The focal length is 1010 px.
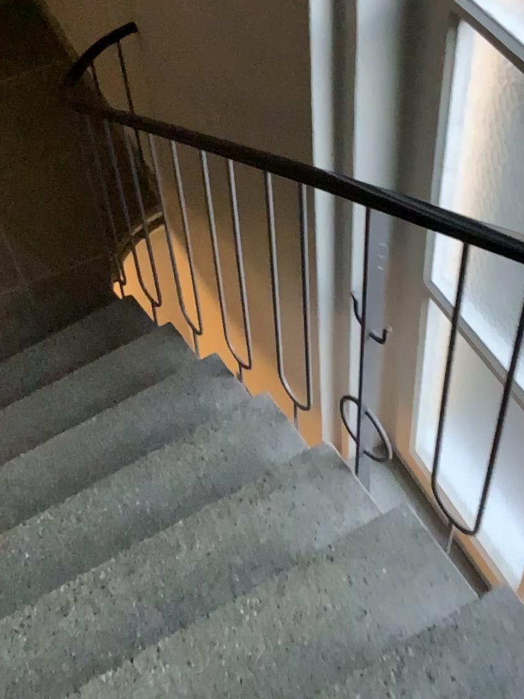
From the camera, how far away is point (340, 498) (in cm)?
245

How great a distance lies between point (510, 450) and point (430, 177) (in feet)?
2.33

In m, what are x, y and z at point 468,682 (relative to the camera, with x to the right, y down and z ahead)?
(0.37, 0.60, 1.84)

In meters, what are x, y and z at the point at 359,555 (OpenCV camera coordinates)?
(0.21, 0.44, 2.19)

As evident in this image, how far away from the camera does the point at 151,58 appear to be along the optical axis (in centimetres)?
361

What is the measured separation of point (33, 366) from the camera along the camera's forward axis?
3.62m

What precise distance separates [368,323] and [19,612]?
49.6 inches

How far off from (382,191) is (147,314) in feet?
5.74

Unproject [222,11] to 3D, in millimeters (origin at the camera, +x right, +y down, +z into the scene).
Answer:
(-106, -903, 2689)

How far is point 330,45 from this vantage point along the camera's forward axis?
7.43 feet

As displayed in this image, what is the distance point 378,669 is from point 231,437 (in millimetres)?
1023

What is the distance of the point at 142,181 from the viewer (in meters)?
3.62

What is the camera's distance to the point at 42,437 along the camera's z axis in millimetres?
3139

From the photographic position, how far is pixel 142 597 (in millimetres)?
2314

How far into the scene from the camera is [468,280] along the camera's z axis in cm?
253

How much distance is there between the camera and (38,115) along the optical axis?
4.84 m
